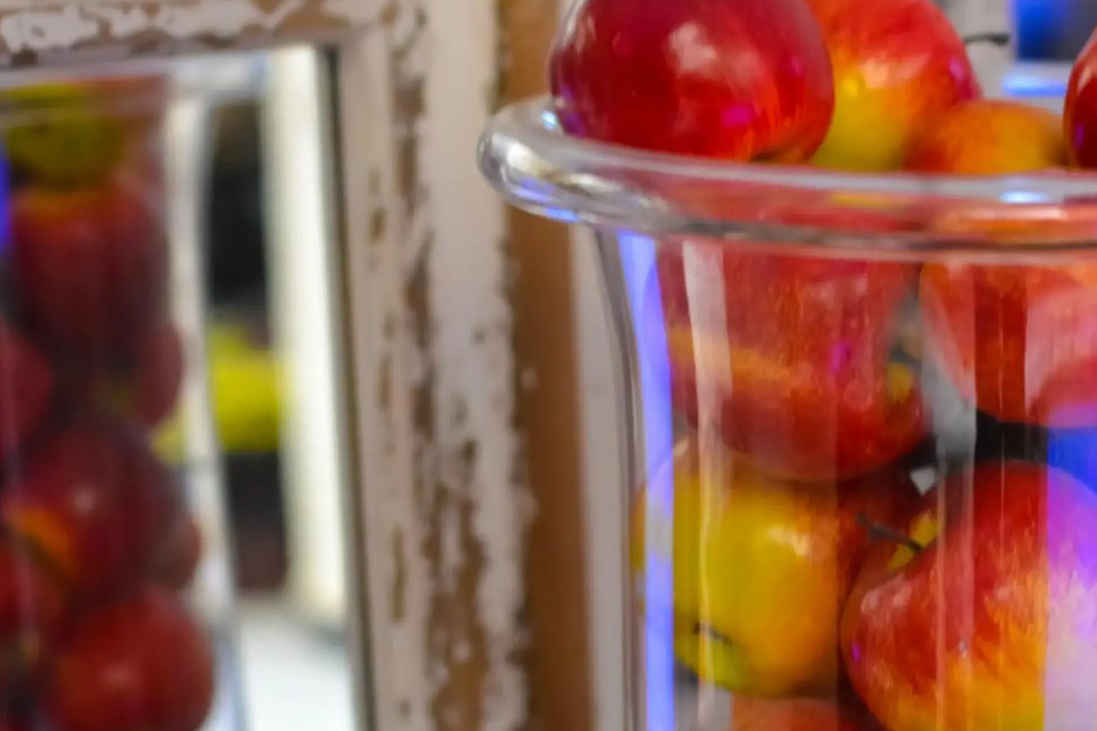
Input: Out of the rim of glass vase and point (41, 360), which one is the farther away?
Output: point (41, 360)
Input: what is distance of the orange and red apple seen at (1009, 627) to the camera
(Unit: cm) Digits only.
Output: 64.6
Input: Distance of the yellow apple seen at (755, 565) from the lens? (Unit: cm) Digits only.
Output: 67.1
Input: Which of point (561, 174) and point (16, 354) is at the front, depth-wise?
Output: point (561, 174)
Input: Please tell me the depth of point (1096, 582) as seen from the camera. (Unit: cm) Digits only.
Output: 64.9
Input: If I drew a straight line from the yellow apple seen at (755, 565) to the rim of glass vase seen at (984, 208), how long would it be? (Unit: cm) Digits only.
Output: 11.8
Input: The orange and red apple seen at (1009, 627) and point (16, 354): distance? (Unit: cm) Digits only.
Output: 35.9
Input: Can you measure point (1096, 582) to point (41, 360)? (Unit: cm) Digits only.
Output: 37.2
